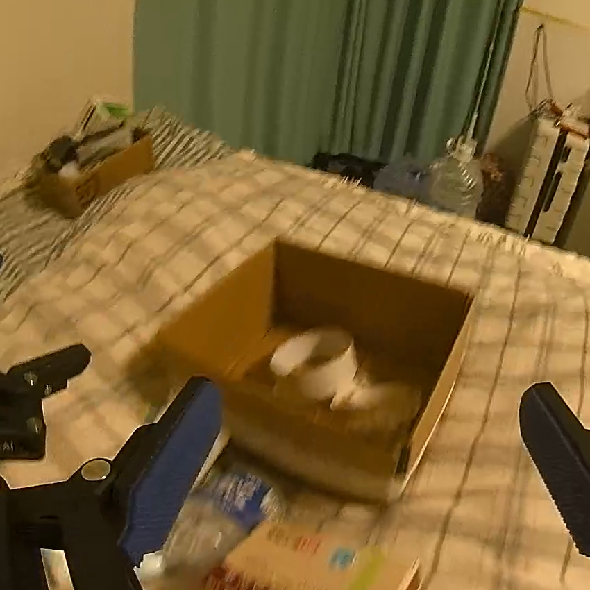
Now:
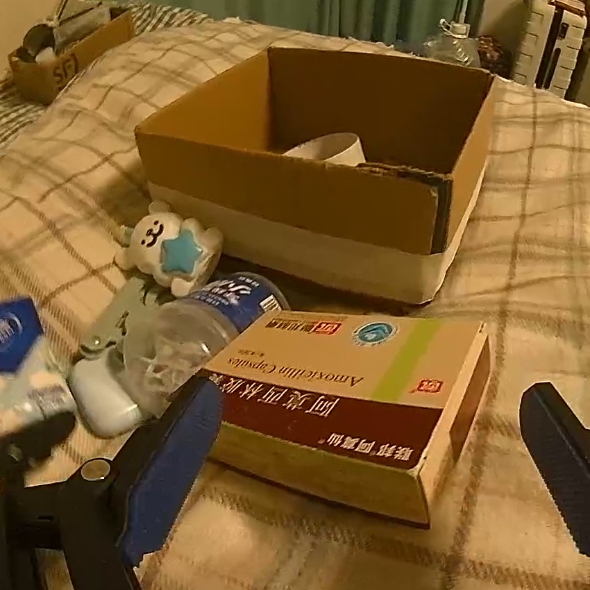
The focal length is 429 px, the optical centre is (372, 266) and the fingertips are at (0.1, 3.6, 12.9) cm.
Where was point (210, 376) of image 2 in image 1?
[227, 574]
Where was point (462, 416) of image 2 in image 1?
out of view
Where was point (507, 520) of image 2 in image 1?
out of view
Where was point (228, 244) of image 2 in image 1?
[235, 439]
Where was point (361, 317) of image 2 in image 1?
[335, 532]
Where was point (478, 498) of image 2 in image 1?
out of view
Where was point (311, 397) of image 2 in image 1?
out of view
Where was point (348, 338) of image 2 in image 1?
[323, 560]
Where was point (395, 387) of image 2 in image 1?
out of view
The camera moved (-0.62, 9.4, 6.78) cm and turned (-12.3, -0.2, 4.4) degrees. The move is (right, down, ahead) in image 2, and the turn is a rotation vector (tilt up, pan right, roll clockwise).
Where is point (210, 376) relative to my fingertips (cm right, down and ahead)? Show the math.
In image 1: (227, 574)
Lens distortion: too large to triangulate
Depth by eye ≈ 15.7 cm
Right of the camera ≈ -6.4 cm
Down from the camera ≈ 4.4 cm
Offset = (right, down, depth) − fingertips = (-6.4, 4.4, 15.7) − (0.1, 3.6, 12.9) = (-6.5, 0.8, 2.8) cm
If I closed now, would that point be between the fingertips? no
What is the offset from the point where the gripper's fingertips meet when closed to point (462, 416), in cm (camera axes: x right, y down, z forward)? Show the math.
In image 1: out of view, so can't triangulate
Depth by eye ≈ 13.2 cm
Right of the camera ≈ 3.0 cm
Down from the camera ≈ 4.9 cm
Offset = (right, down, depth) − fingertips = (3.0, 4.9, 13.2) − (0.1, 3.6, 12.9) = (2.9, 1.3, 0.3) cm
If I closed now, would that point be between the fingertips? maybe
